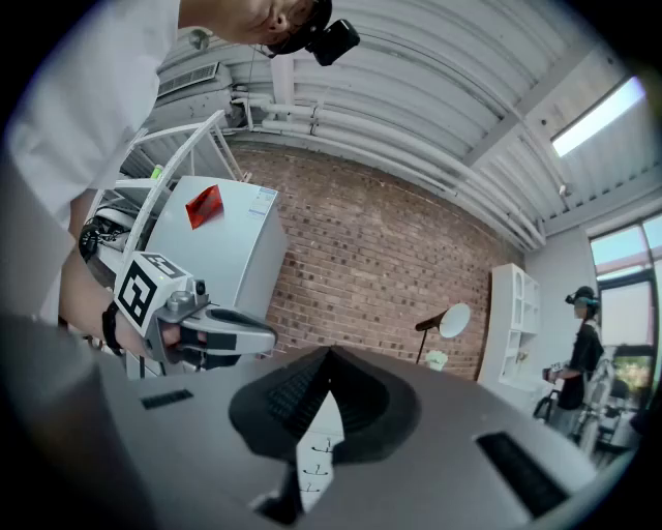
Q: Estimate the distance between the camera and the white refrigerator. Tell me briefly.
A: Around 48.3cm.
